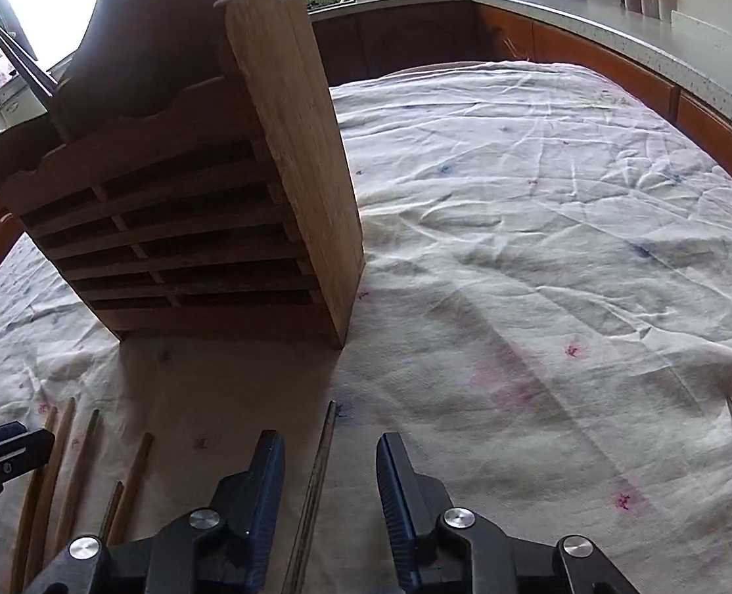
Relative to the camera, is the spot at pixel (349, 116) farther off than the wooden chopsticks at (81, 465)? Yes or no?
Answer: Yes
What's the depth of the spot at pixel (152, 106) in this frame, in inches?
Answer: 5.0 inches
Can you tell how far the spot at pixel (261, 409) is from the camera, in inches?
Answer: 6.1 inches
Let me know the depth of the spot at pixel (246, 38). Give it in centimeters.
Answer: 9.0 centimeters
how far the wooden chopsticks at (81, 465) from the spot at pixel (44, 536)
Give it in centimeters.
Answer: 4.4 centimeters
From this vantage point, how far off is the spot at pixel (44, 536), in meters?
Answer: 0.119 meters
